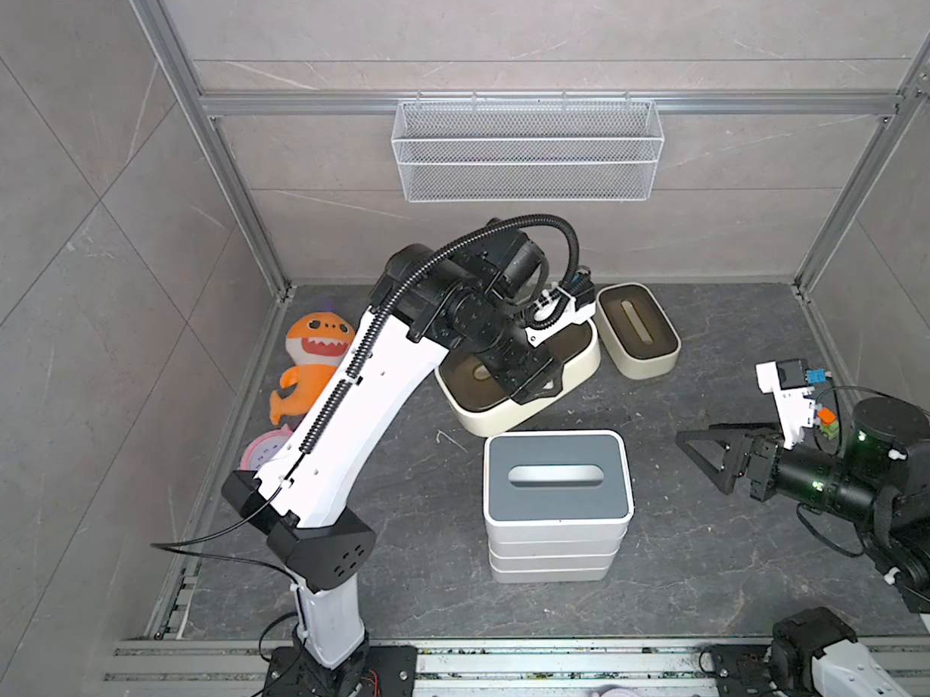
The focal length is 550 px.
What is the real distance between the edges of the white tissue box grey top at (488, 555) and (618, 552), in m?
0.175
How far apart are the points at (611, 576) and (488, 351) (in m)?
0.487
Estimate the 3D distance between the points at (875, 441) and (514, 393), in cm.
32.8
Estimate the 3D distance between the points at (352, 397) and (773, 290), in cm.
106.9
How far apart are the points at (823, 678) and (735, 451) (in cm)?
31.0
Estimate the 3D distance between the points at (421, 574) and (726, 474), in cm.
51.2
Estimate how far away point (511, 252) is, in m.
0.498
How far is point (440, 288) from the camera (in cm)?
43.7
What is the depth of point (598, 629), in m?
0.791
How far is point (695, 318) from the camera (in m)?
1.172
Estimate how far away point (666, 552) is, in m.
0.863
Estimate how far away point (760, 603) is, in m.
0.817
